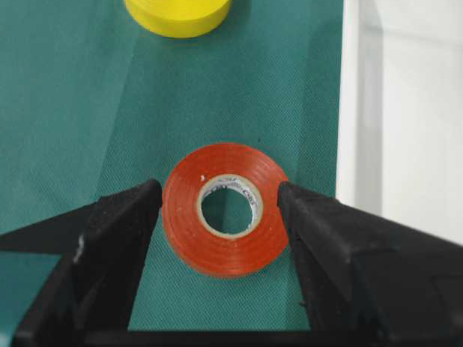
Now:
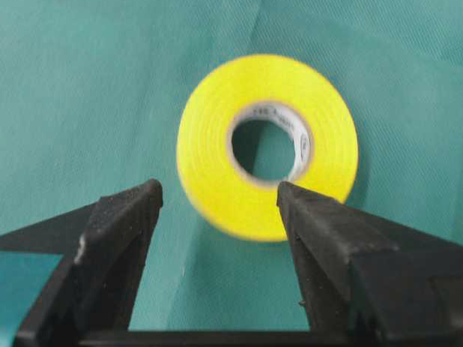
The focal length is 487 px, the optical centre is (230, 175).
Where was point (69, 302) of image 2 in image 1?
on the gripper
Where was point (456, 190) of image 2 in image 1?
[313, 6]
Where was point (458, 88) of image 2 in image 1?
out of view
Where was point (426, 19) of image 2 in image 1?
out of view
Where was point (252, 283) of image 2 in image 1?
[179, 62]
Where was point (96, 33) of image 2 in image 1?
out of view
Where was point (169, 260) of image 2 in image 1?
[123, 51]
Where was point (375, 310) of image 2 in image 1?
on the gripper
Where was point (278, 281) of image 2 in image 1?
[196, 60]
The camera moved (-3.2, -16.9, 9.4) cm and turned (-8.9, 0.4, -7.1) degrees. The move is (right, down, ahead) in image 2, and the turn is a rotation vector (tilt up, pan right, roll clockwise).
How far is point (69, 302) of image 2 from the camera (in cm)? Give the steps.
Same point in image 1: it moves with the camera, so can't triangulate
Estimated depth ~ 8.4 cm
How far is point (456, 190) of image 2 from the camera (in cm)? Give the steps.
Same point in image 1: (313, 6)
Lens distortion: small
Corrected for the turn = (313, 6) rotated by (8.9, -0.4, 7.1) degrees = (342, -71)
Shift in y = -71 - 190 = -261 px
Pixels from centre = -71 - 175 = -246 px
Depth = (focal length * move down - pixels from centre * move ahead) / shift = (487 * (-16.9) - (-246) * 9.4) / (-261) = (-8230.3 - (-2312.4)) / (-261) = -5917.9 / (-261) = 22.7 cm
